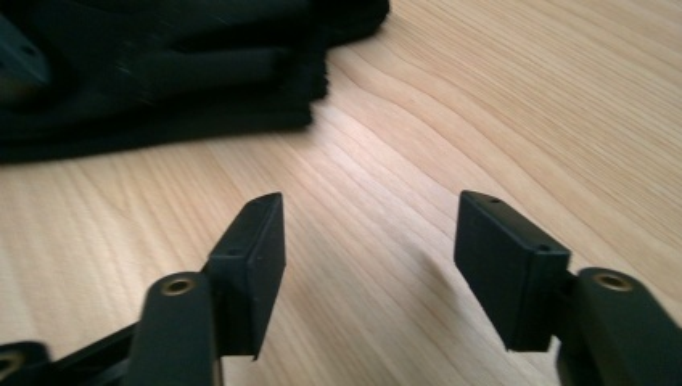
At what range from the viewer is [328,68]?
0.164m

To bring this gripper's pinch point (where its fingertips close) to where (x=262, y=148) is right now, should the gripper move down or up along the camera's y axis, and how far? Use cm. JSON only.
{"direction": "up", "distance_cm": 2.4}

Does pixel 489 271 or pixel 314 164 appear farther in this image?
pixel 314 164

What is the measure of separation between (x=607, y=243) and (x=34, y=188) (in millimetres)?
212

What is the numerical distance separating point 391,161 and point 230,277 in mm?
89

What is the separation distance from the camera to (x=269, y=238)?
0.262 feet

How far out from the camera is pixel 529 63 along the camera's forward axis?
0.164m

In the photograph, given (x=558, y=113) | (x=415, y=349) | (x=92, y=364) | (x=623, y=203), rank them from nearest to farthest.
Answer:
1. (x=92, y=364)
2. (x=415, y=349)
3. (x=623, y=203)
4. (x=558, y=113)

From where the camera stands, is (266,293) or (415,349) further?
(415,349)

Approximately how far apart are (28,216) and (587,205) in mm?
207

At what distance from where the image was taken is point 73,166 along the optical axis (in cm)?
13.8

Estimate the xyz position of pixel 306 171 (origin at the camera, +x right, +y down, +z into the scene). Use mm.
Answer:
(-13, -8, 137)

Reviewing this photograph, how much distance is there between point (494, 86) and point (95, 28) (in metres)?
0.169

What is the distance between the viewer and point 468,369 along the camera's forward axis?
0.103 m

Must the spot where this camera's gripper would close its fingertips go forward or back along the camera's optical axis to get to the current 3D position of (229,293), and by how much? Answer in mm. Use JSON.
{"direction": "back", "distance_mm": 47}

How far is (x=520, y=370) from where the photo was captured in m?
0.103

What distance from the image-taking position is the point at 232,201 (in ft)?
0.428

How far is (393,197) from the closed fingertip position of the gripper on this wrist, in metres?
0.022

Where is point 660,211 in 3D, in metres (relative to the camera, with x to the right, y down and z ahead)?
(0.117, 0.007, 0.127)

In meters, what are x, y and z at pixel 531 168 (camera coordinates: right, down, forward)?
(0.075, -0.010, 0.137)

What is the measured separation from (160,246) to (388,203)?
8.3 cm

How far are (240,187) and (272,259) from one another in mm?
59

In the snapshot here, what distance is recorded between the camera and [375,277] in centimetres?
11.7

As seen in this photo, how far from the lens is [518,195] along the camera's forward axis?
131mm

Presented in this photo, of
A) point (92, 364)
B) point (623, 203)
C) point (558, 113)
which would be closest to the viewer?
point (92, 364)

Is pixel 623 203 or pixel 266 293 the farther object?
pixel 623 203

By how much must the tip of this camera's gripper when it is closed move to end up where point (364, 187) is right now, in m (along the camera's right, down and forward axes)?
(0.000, -0.009, 0.021)
